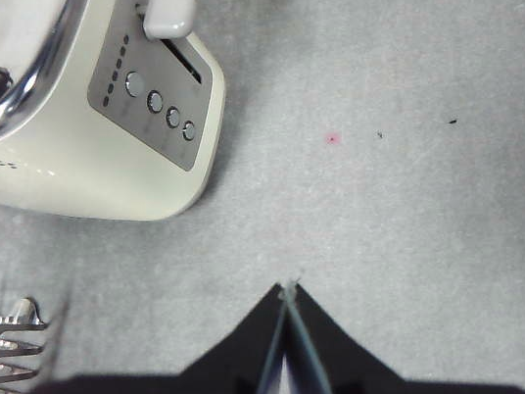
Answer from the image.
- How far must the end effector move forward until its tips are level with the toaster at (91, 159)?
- About 12.0 centimeters.
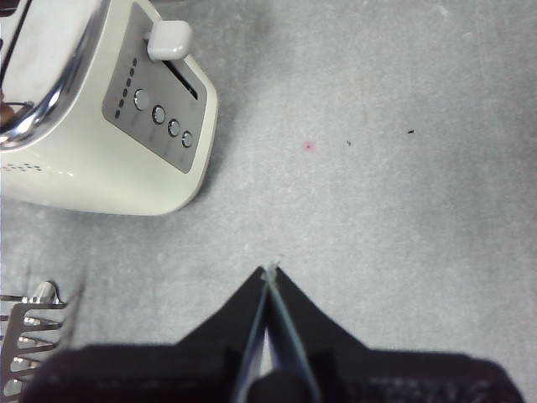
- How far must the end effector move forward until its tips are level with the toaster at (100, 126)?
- About 11.1 centimeters.
